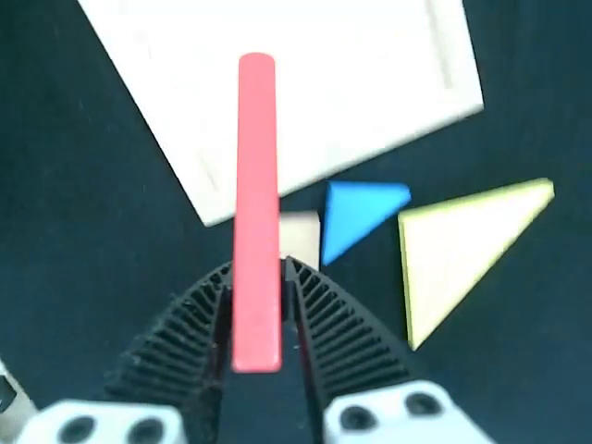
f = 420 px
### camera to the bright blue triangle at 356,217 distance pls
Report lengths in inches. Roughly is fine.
7 in

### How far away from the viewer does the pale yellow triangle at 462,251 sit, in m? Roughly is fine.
0.20 m

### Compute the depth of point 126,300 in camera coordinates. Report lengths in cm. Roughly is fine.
19 cm

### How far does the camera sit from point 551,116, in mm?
182 mm

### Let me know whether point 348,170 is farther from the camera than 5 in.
Yes

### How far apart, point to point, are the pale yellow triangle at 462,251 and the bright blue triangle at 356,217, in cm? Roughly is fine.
6 cm

